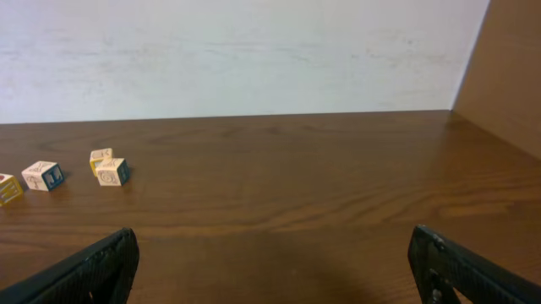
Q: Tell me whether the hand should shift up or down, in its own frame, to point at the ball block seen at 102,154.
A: down
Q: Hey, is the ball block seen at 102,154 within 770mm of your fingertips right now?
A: yes
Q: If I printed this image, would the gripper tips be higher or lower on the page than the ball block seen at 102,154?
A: lower
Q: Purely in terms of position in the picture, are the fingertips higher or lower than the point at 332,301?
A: higher
